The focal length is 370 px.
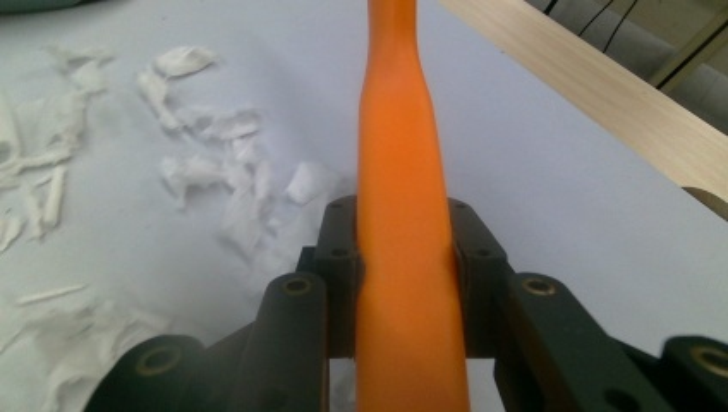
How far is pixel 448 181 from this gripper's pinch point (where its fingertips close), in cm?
7.7

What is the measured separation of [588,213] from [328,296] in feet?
0.514

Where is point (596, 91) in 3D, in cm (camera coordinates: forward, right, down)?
(25.8, 16.2, -7.9)

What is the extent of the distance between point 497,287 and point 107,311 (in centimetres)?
13.3

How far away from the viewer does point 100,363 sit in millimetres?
123

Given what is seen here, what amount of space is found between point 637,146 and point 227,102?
0.810 ft

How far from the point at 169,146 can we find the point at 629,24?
132.7 centimetres

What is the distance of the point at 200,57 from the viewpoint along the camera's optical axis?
201 mm

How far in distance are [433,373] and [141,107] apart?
0.182 metres

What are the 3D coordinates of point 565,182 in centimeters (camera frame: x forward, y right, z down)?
(18.8, 10.3, -1.1)

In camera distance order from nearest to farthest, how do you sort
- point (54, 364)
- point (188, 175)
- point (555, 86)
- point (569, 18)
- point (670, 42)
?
1. point (54, 364)
2. point (188, 175)
3. point (555, 86)
4. point (670, 42)
5. point (569, 18)

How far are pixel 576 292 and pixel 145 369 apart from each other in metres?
0.161

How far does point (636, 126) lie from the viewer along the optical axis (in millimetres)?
245

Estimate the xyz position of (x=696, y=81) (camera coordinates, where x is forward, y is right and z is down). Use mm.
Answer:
(1064, 955, -355)

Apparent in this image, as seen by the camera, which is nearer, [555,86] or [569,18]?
[555,86]

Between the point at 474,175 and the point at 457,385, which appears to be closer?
the point at 457,385

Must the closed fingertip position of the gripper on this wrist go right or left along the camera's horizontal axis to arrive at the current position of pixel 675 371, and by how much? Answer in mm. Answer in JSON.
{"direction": "right", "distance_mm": 37}

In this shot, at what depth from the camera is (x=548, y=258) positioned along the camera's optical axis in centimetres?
16.5

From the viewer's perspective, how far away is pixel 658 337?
6.01 inches

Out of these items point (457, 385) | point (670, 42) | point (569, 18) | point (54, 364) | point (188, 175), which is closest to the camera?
point (457, 385)

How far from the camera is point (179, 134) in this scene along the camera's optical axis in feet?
0.570

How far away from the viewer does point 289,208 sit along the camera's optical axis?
0.529 ft

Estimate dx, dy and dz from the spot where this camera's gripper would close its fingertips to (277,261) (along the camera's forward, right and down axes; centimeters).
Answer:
(3.6, -4.3, 1.6)

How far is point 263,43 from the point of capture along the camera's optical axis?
213 mm

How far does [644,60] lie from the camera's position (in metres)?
1.127

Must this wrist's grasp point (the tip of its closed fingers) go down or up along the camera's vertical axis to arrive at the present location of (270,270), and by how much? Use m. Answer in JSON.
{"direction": "down", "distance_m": 0.019}
